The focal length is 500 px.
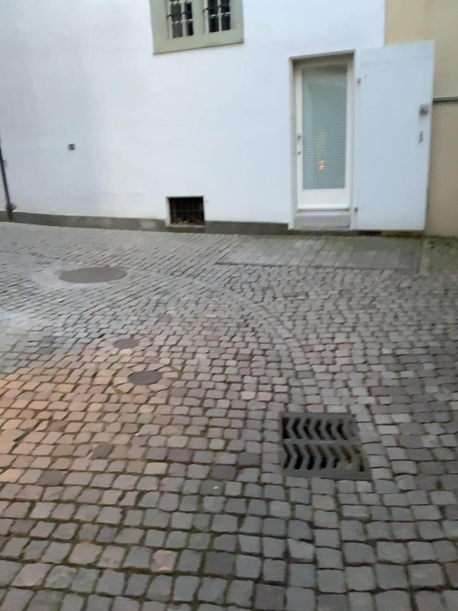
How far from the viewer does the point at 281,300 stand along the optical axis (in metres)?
4.36

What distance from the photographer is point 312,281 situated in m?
4.66

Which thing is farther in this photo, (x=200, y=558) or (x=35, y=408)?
(x=35, y=408)

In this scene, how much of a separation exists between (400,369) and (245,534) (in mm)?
1657

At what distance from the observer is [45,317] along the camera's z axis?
4289 mm

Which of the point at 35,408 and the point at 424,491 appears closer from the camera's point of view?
the point at 424,491

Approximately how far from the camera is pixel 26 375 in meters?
3.20

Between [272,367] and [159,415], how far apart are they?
0.87 m

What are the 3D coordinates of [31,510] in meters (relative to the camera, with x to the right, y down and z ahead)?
(-0.78, 0.84, 2.01)

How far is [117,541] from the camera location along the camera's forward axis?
1.83m

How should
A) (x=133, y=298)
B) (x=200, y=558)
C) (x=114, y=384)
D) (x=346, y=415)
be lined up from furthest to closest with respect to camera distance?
(x=133, y=298) > (x=114, y=384) > (x=346, y=415) > (x=200, y=558)

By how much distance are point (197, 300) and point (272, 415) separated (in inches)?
75.6

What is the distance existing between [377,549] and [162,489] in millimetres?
871

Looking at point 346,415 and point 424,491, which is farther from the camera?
point 346,415

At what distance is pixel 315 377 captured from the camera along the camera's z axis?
3.12 meters

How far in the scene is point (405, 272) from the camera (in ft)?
15.3

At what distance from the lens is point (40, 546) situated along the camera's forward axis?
1819mm

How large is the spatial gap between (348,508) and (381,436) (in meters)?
0.57

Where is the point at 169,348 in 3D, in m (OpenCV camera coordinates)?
(-0.41, 0.35, 3.54)

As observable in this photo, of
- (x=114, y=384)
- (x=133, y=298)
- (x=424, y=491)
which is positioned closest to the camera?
(x=424, y=491)

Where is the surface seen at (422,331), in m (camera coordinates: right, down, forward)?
(1.37, 0.23, 3.55)

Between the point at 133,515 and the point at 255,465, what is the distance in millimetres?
585

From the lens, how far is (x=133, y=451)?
7.81 feet
